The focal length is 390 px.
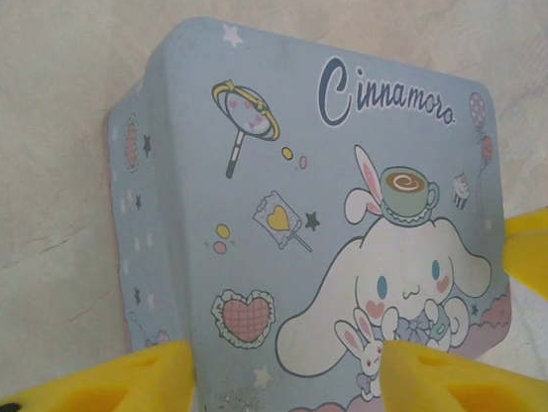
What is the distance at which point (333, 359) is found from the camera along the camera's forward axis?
11.2 cm

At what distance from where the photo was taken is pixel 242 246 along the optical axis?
0.325ft

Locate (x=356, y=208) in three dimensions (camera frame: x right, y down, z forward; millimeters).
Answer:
(27, 1, 126)

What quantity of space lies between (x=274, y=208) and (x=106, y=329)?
0.092 m

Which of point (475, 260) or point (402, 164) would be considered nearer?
point (402, 164)

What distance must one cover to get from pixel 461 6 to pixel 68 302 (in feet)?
1.221

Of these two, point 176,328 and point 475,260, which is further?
point 475,260

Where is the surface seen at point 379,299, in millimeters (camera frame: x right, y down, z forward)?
(35, 31, 128)

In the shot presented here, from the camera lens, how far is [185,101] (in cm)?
9.5

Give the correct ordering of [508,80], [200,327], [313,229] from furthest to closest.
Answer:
1. [508,80]
2. [313,229]
3. [200,327]

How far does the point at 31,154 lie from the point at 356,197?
116 millimetres

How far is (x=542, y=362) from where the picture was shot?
0.392 meters

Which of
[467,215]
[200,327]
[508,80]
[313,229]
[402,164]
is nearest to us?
[200,327]

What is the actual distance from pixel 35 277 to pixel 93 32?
97mm

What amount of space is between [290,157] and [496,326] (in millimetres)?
131

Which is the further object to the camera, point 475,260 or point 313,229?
point 475,260

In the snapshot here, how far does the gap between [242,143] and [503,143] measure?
35.4 centimetres

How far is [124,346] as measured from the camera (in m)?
0.155

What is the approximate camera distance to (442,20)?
315mm

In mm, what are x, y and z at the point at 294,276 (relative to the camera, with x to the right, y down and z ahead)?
(6, 20, 108)

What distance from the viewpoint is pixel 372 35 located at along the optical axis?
0.853ft

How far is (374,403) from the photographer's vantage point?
0.396 feet

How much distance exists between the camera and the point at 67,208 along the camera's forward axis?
0.480ft
